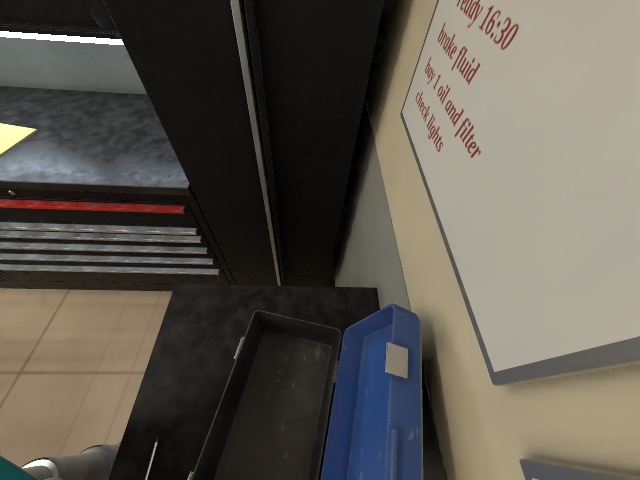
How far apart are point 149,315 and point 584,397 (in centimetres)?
199.9

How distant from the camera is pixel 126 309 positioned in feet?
5.51

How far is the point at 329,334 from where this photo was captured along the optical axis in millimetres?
614

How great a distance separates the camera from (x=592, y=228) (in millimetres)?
187

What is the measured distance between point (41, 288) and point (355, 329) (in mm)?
2253

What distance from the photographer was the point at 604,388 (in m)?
0.19

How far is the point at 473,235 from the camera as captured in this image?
0.32 meters

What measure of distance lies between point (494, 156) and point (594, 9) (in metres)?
0.12

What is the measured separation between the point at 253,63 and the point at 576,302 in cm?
72.7

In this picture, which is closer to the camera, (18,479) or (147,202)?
(18,479)

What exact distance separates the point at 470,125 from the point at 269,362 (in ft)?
2.08

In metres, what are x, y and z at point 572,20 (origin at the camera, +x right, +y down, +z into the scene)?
(0.202, -0.176, 0.206)

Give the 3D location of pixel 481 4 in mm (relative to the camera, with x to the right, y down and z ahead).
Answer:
(199, -291, 317)

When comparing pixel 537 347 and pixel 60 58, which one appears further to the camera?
pixel 60 58

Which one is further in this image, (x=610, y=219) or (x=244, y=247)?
(x=244, y=247)

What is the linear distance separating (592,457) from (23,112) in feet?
6.52

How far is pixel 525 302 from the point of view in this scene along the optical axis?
0.24 metres

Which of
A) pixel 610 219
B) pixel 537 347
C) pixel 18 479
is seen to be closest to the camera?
pixel 610 219

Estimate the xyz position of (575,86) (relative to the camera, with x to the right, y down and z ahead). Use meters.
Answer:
(0.201, -0.121, 0.202)

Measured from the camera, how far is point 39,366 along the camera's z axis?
146.6 centimetres

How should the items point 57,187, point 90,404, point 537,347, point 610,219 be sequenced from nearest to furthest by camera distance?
1. point 610,219
2. point 537,347
3. point 57,187
4. point 90,404

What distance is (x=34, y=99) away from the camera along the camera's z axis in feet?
4.06

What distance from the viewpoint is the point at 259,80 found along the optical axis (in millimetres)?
650
